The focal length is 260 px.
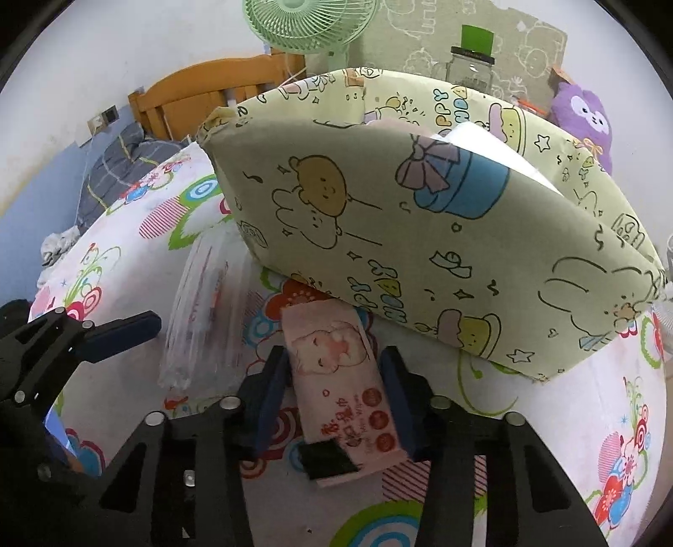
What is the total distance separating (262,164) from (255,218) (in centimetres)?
3.2

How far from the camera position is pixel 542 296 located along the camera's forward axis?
0.067m

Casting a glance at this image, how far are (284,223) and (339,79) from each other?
13.2 cm

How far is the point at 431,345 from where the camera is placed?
128 millimetres

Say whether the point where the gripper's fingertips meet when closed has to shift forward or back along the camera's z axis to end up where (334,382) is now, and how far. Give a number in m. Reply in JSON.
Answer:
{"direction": "back", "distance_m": 0.018}

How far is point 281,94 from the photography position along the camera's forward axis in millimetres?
108

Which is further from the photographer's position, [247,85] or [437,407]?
[247,85]

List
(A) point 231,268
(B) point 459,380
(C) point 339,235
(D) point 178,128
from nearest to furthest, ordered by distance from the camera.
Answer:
(C) point 339,235, (B) point 459,380, (A) point 231,268, (D) point 178,128

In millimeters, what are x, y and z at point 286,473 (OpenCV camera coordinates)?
(-22, 84, 95)

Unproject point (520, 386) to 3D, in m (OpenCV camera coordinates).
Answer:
(0.104, 0.055, 0.110)

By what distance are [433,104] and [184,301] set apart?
0.741 ft

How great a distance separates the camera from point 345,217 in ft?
0.280

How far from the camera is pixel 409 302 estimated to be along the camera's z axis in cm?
10.9

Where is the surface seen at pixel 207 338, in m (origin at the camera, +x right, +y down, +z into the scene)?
(-0.073, 0.029, 0.135)

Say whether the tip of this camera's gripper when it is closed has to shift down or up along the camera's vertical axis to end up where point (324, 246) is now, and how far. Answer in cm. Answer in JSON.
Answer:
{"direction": "up", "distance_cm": 5.3}

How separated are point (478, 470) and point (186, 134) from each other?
3.813 feet

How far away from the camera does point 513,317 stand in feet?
0.267

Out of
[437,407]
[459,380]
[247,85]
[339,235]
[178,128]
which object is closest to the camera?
[437,407]

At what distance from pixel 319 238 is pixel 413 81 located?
154mm

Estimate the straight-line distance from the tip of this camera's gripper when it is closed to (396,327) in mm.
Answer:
36

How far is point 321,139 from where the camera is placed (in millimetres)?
64

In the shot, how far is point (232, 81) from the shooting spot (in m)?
0.516

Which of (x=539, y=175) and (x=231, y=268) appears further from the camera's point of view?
(x=231, y=268)

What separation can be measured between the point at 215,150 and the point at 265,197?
0.029 metres

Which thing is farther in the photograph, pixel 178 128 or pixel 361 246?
pixel 178 128

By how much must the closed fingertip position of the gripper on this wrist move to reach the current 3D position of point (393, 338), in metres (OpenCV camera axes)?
(0.030, -0.010, 0.003)

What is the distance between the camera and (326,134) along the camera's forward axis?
0.207 feet
